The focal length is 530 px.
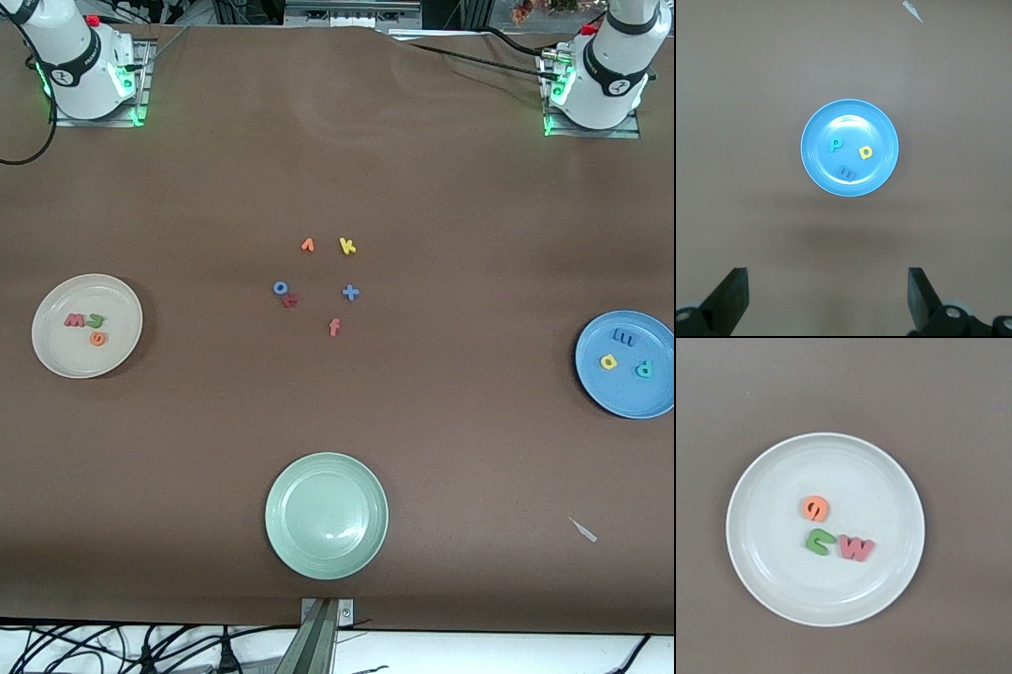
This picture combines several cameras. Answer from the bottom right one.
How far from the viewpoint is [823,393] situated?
21.15 inches

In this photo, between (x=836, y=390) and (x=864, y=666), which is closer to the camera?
(x=836, y=390)

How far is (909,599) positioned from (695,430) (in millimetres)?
283

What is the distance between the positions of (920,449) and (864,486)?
68 mm

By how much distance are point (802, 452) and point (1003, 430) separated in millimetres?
202

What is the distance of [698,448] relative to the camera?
549 millimetres

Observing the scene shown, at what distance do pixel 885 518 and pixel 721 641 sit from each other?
22.8 cm

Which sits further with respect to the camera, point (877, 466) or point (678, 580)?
point (678, 580)

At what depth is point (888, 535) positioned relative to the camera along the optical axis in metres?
0.549

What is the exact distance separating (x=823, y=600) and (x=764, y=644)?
0.284 ft

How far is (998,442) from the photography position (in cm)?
54.0

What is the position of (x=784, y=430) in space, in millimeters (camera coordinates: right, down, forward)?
(-59, -75, 544)

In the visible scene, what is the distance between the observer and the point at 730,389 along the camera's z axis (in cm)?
53.9

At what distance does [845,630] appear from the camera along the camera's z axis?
57.4 centimetres

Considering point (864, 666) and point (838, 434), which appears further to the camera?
point (864, 666)

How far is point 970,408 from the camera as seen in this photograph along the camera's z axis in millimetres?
536

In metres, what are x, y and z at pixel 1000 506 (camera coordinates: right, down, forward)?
(0.162, 0.001, 0.549)

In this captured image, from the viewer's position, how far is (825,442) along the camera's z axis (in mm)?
530

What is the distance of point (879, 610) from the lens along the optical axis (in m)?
0.547

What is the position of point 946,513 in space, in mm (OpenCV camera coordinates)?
(107, 8, 552)

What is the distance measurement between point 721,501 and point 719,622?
5.28 inches
